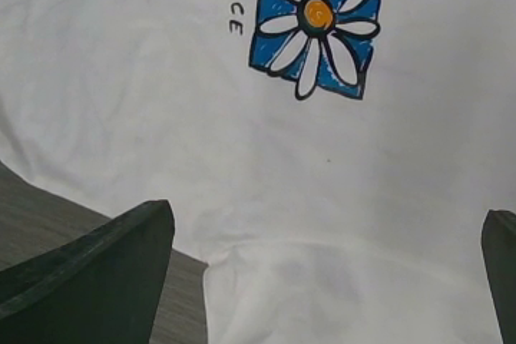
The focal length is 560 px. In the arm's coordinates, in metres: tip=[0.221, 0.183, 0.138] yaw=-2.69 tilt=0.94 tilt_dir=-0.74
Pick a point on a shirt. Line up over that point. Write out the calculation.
Shirt: at (490, 68)
Where the gripper would land: (448, 186)
Offset right in the picture ≈ 0.019 m
Offset up in the picture ≈ 0.053 m
Picture right, in the arm's axes = (cos(yaw), sin(yaw)) = (cos(-2.69), sin(-2.69)) = (-0.900, -0.436)
Picture up, in the arm's axes = (-sin(yaw), cos(yaw)) = (0.436, -0.900)
Move = offset right × picture right + offset up × picture up = 0.019 × (-0.900, -0.436) + 0.053 × (0.436, -0.900) = (0.006, -0.056) m
Goal = tip + move = (0.221, 0.183) + (0.006, -0.056) = (0.227, 0.127) m
Length of the move = √(0.006² + (-0.056)²) = 0.056 m
Lined up before the move (within 0.02 m)? 0.056 ≥ 0.02, so no
